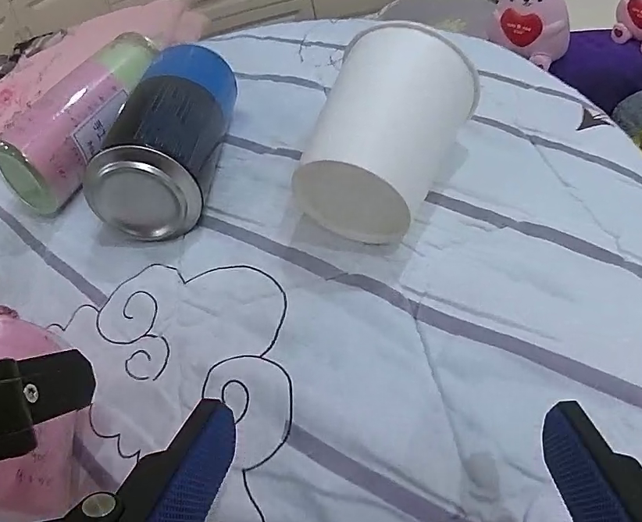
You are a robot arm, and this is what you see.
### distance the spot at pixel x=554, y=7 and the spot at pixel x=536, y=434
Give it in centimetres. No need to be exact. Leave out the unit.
57

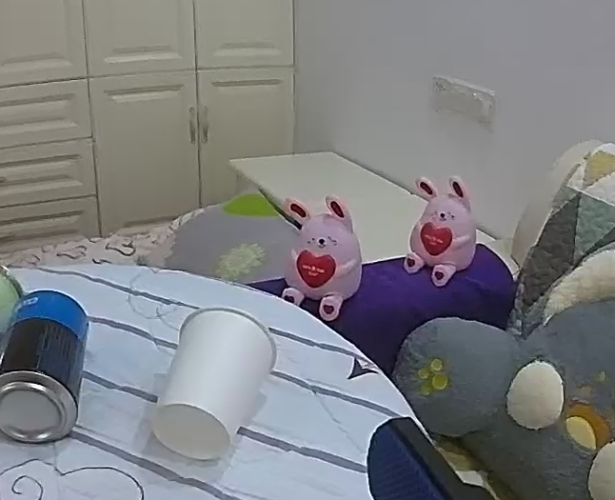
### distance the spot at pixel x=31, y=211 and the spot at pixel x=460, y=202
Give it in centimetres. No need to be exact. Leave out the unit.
160

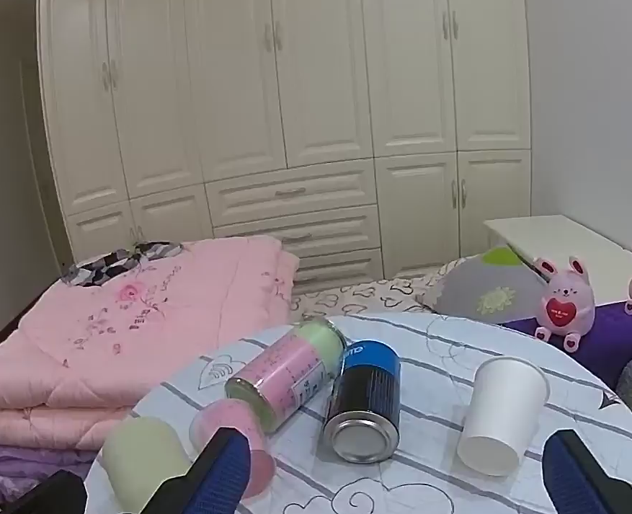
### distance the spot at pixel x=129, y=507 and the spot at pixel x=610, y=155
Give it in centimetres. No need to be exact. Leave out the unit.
173

